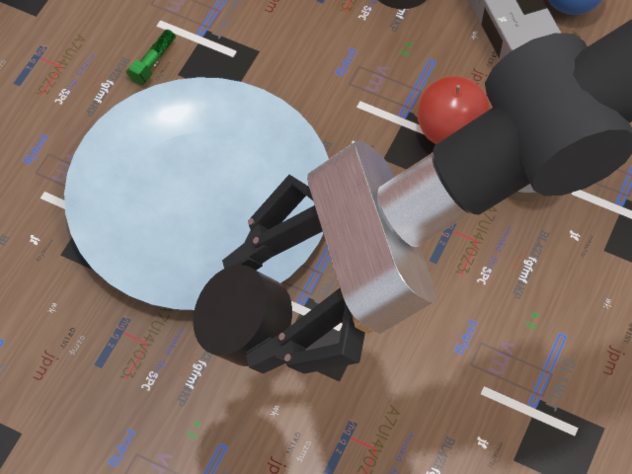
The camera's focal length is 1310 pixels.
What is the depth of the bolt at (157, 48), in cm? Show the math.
Real size ≈ 5.6 cm
Opposite edges: (133, 80), (172, 31)
Apparent size = √((172 − 133)² + (80 − 31)²) = 63 px
Depth = focal length × real size / apparent size = 1310 × 5.6 / 63 = 116.4 cm
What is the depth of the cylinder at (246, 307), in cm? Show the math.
Real size ≈ 5.7 cm
Opposite edges: (221, 357), (263, 274)
Apparent size = √((263 − 221)² + (357 − 274)²) = 93 px
Depth = focal length × real size / apparent size = 1310 × 5.7 / 93 = 80.3 cm
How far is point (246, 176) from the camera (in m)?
1.079
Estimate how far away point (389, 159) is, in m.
1.093
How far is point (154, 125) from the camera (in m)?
1.096
